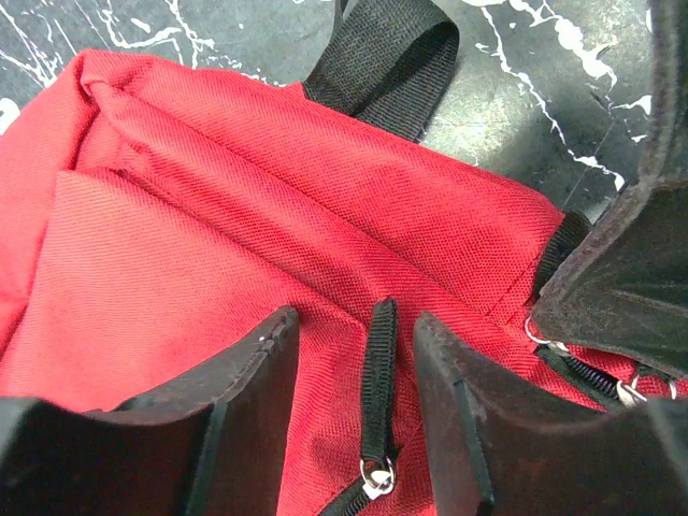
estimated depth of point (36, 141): 19.1 cm
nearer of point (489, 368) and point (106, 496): point (106, 496)
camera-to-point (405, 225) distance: 15.6 cm
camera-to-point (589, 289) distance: 11.8 cm
